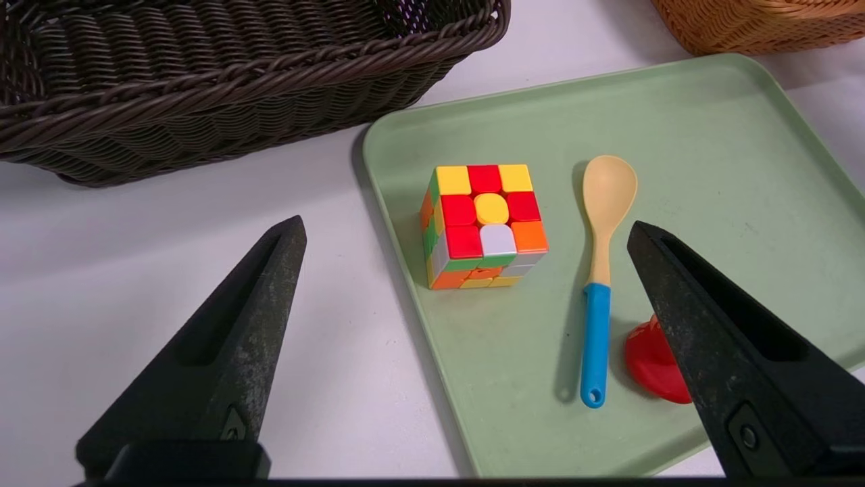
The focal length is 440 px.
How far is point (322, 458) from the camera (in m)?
0.23
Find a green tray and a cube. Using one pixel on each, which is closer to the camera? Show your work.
Green tray: pixel (746, 188), depth ≈ 35.0 cm
Cube: pixel (482, 224), depth ≈ 23.1 cm
Depths: 23.1 < 35.0
Answer: cube
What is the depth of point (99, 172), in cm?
23.8
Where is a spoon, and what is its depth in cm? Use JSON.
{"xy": [611, 176], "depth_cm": 31.7}
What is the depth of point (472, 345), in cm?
26.2
